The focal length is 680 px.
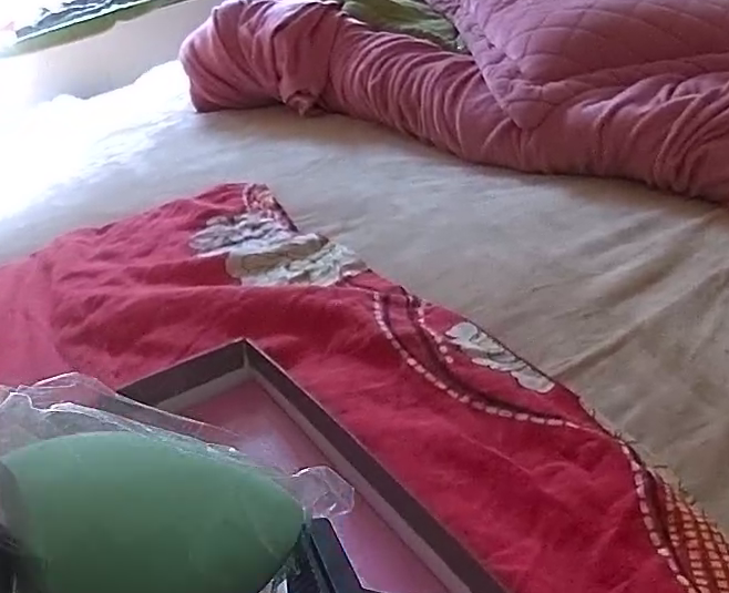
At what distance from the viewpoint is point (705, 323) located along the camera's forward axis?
1.327ft

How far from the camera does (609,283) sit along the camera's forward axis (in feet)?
1.514

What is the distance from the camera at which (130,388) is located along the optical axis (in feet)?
1.245

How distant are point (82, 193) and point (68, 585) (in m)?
0.894

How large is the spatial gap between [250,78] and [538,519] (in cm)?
93.3

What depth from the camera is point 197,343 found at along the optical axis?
456mm

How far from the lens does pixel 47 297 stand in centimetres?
57.6

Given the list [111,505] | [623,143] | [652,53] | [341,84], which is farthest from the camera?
[341,84]

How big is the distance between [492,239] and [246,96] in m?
0.691

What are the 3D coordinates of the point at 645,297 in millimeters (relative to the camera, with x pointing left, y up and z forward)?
(-194, 3, 439)

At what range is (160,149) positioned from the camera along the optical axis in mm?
1015

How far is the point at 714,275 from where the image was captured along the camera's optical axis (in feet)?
1.473

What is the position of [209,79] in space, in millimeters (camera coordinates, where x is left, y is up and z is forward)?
(249, 377, 1120)

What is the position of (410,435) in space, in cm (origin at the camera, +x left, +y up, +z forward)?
(-2.5, -6.9, 34.7)

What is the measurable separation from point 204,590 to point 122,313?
1.434 ft

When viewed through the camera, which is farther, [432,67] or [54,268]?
[432,67]

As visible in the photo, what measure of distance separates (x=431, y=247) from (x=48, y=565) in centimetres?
49.4

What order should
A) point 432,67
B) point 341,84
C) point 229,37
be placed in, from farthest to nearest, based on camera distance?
1. point 229,37
2. point 341,84
3. point 432,67

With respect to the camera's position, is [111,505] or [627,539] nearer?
[111,505]

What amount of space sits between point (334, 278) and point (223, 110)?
0.744 m

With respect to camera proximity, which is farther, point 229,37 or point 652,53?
point 229,37

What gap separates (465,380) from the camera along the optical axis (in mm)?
369

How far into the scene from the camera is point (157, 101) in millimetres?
1401
